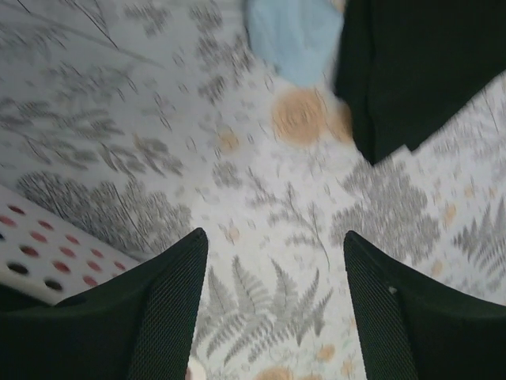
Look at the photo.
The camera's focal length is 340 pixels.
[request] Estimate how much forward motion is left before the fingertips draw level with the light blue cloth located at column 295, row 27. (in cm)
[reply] Around 13.3 centimetres.
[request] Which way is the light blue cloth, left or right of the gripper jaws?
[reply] Right.
